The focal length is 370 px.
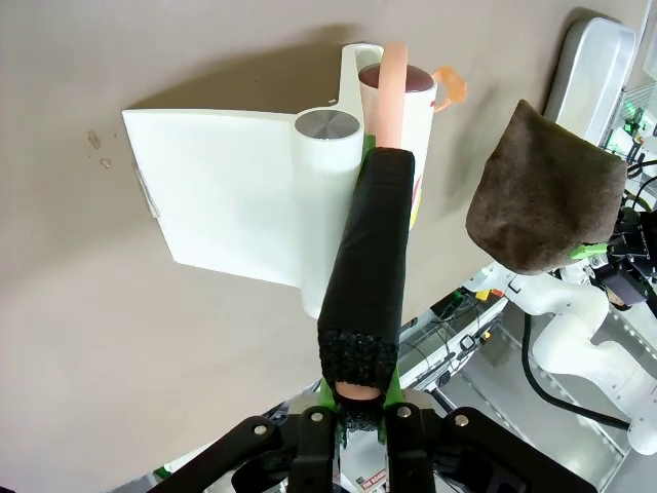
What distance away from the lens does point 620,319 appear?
10.402 ft

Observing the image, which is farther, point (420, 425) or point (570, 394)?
point (570, 394)

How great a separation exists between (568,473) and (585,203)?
0.266 metres

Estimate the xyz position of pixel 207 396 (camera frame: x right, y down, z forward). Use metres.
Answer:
(-0.130, 0.154, 0.361)

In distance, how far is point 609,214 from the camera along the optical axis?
25.5 cm

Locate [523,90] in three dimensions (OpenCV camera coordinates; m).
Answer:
(0.205, -0.171, 0.335)

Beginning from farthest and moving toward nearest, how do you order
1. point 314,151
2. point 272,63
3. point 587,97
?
point 587,97 > point 272,63 > point 314,151

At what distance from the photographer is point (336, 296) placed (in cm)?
8.9

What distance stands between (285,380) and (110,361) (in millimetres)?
243

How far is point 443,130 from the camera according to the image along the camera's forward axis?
303 mm

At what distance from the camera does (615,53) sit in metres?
0.424

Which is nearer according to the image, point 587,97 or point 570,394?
point 587,97

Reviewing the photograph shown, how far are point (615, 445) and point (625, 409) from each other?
287.3cm

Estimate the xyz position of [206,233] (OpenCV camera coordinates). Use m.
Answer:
(-0.066, -0.010, 0.192)

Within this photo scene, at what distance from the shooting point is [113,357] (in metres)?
0.242

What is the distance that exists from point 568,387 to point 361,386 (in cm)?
359.2

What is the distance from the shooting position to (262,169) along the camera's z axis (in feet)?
0.499

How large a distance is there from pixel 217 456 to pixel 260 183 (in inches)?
4.31

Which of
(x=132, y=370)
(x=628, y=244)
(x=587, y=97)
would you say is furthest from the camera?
(x=587, y=97)

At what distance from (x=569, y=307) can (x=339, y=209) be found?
83.1 cm

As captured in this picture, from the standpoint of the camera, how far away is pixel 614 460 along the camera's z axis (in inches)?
87.19

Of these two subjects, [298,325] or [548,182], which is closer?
[548,182]

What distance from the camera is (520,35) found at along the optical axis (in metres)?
0.274
